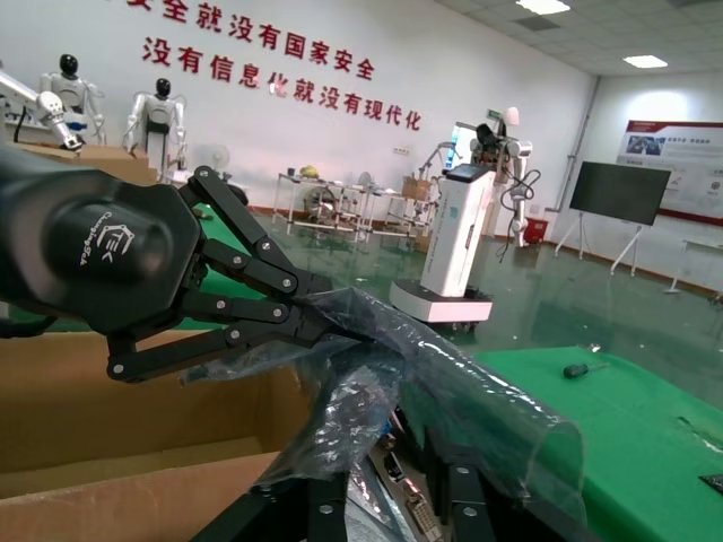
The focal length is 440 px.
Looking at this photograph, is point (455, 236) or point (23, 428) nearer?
point (23, 428)

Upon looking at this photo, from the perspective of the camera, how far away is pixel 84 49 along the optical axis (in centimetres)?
444.2

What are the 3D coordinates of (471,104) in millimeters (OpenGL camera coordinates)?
(1605, 2528, -6569)

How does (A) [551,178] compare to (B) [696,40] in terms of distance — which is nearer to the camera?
(B) [696,40]

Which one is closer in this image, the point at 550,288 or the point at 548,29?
the point at 550,288

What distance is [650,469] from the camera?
743mm

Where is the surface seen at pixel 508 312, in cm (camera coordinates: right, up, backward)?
(132.3, -34.9, -403.4)

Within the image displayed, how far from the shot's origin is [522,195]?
3020 millimetres

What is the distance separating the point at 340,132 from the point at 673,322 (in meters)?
4.56

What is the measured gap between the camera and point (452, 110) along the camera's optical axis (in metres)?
6.45

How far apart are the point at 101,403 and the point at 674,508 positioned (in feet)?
2.64

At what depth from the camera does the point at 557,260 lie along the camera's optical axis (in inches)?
276.14

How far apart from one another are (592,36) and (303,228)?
4.79m

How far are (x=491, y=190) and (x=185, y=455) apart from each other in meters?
2.85

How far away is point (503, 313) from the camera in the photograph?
3.96 m

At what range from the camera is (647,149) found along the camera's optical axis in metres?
6.82

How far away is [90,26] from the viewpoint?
14.480ft
